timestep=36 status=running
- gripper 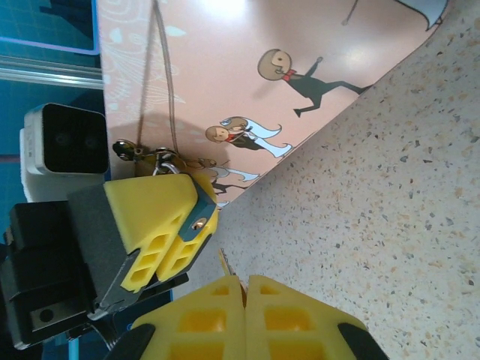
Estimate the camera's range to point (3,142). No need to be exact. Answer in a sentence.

Point (3,142) sits 68 centimeters from the camera.

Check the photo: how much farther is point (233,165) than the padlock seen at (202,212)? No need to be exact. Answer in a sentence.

The extra depth of point (233,165) over the padlock seen at (202,212) is 2 centimeters.

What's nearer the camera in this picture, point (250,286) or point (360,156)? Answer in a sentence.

When point (250,286) and point (360,156) are compared by distance to the camera, the closer is point (250,286).

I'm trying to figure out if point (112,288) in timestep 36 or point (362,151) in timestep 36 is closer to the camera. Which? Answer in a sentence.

Of point (112,288) in timestep 36 and point (362,151) in timestep 36, the camera is closer to point (112,288) in timestep 36.

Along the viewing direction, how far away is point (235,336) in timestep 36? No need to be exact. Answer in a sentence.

Point (235,336) in timestep 36 sits 6 centimeters from the camera.

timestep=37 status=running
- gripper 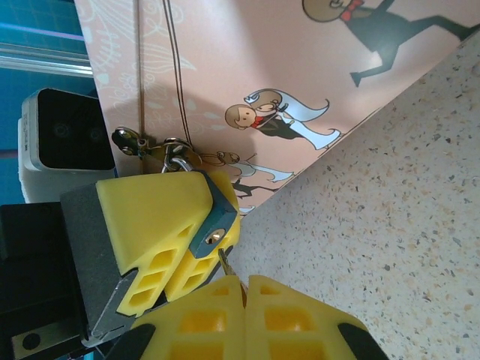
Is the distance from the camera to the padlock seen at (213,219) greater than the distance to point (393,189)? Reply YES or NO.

NO

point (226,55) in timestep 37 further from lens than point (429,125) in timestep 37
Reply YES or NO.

NO

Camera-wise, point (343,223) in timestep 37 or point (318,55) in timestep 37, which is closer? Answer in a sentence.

Of point (343,223) in timestep 37 and point (318,55) in timestep 37, the shallower in depth is point (318,55) in timestep 37.

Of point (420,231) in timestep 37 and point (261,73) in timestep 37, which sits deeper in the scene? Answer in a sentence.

Between point (420,231) in timestep 37 and point (261,73) in timestep 37, the one lying at greater depth is point (420,231) in timestep 37.

